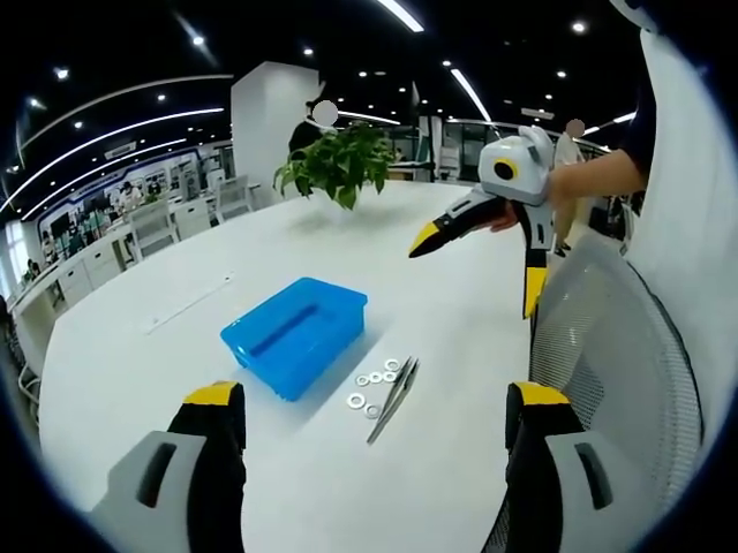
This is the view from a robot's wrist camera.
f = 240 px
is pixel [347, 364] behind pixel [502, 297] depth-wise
no
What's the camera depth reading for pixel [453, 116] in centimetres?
That's 464.4 cm.
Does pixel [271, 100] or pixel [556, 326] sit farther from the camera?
Probably pixel [271, 100].
